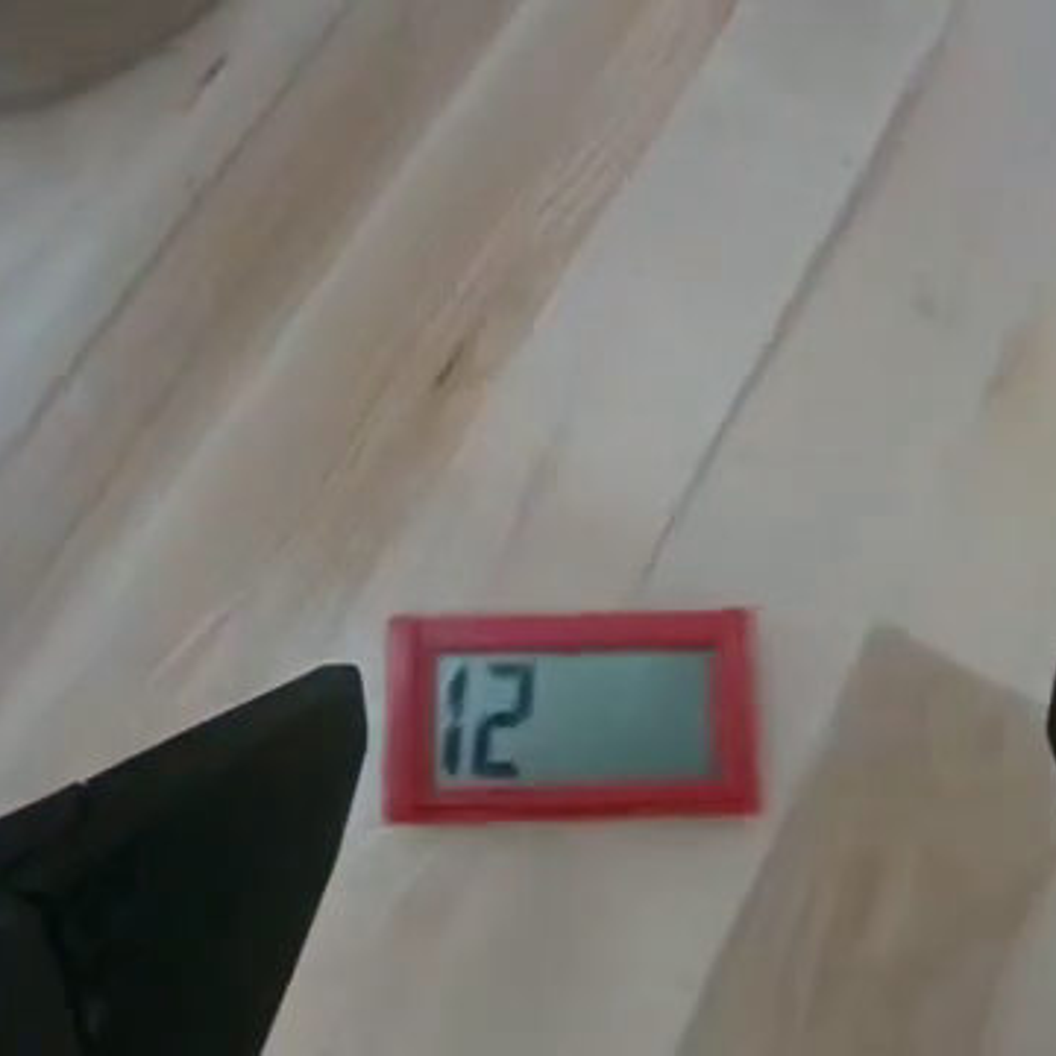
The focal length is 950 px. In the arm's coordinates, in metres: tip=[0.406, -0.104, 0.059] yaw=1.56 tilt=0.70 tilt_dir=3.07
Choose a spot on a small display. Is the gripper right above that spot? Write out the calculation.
Small display: pixel (567, 714)
Going straight down, the gripper lands at: (680, 763)
Gap right in the picture ≈ -0.019 m
Gap up in the picture ≈ 0.008 m
Picture right, in the arm's axes = (cos(yaw), sin(yaw)) = (cos(1.56), sin(1.56)) = (0.011, 1.000)
Picture up, in the arm's axes = (-sin(yaw), cos(yaw)) = (-1.000, 0.011)
Move = gap right × picture right + gap up × picture up = -0.019 × (0.011, 1.000) + 0.008 × (-1.000, 0.011) = (-0.008, -0.019) m
Goal = tip + move = (0.406, -0.104) + (-0.008, -0.019) = (0.398, -0.123) m
Length of the move = √((-0.008)² + (-0.019)²) = 0.021 m
Lined up (within 0.02 m)? 0.021 ≥ 0.02, so no
